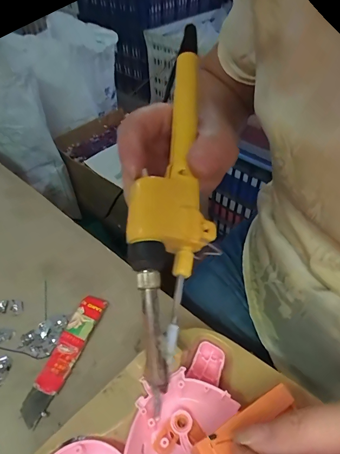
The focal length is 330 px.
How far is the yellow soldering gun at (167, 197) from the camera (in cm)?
18.6
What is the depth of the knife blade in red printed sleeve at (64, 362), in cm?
26.9
